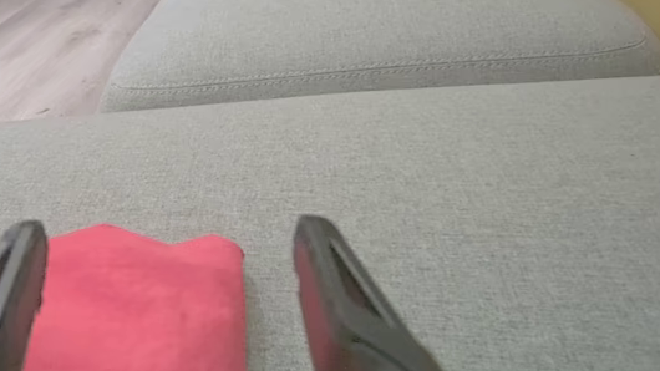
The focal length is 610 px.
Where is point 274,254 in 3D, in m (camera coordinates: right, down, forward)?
(-0.024, 0.030, 0.268)

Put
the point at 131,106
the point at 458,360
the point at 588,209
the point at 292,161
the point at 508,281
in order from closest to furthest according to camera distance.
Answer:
the point at 458,360 < the point at 508,281 < the point at 588,209 < the point at 292,161 < the point at 131,106

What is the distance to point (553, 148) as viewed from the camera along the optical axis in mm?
352

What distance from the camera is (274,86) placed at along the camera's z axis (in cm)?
59.8

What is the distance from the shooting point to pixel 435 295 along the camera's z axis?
24.9 cm

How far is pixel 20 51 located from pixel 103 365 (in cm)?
198.9

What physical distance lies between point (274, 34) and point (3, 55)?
5.236ft

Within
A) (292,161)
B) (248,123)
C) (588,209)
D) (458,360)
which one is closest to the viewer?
(458,360)

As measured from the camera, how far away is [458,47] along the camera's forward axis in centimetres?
60.8

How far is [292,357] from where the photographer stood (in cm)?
22.1

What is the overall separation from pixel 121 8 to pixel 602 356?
230.5cm

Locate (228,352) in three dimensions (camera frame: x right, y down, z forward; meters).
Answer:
(-0.031, 0.053, 0.192)

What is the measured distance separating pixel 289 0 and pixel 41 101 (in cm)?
102.9

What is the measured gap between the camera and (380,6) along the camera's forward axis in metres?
0.666

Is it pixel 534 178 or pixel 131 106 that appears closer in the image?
pixel 534 178

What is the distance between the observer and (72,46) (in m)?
1.854

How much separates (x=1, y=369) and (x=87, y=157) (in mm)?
308

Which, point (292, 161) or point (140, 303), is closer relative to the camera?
point (140, 303)

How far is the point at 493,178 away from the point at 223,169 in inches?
5.24

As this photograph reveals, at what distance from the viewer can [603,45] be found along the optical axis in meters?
0.615

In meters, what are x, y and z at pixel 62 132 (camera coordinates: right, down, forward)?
(-0.187, -0.038, 0.407)

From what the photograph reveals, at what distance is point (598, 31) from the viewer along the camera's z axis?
627mm
